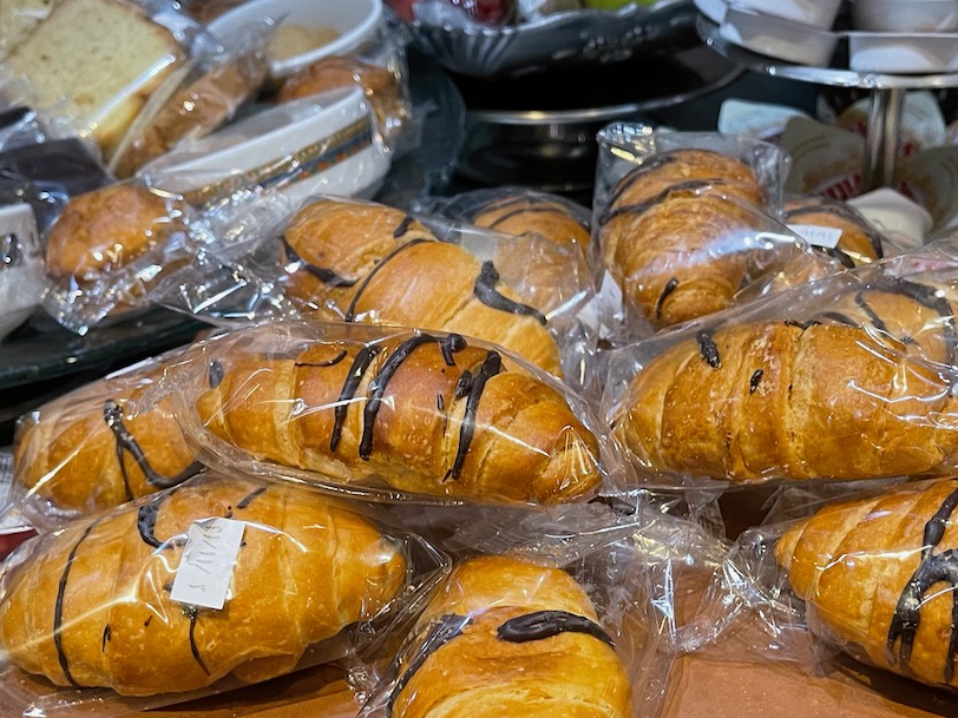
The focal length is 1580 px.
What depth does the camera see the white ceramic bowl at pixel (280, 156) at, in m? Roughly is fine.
Close to 0.67 m.

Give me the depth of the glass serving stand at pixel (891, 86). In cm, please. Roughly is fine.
63 cm from the camera.

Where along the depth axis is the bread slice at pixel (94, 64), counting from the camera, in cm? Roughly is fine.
75 cm, roughly.

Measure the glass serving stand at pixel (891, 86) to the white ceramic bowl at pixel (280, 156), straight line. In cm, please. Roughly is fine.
I get 25 cm.

